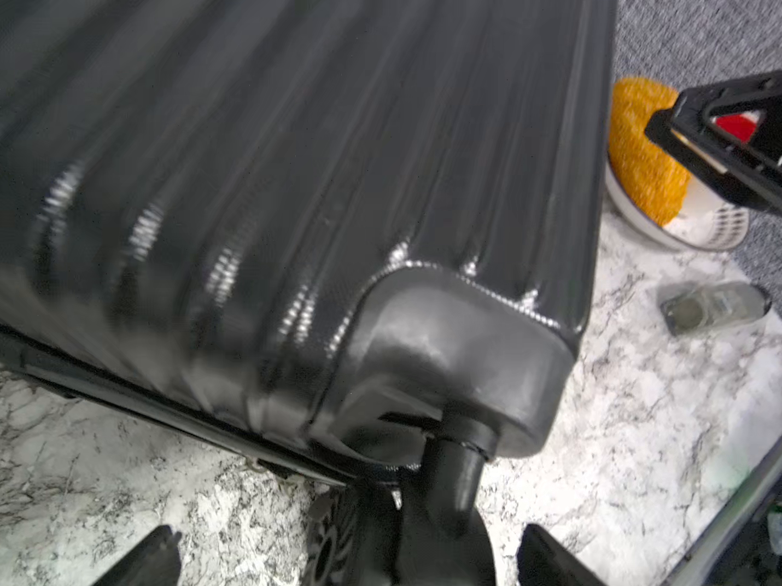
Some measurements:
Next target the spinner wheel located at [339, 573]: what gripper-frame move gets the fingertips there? left: 0 millimetres, down: 7 millimetres, back: 3 millimetres
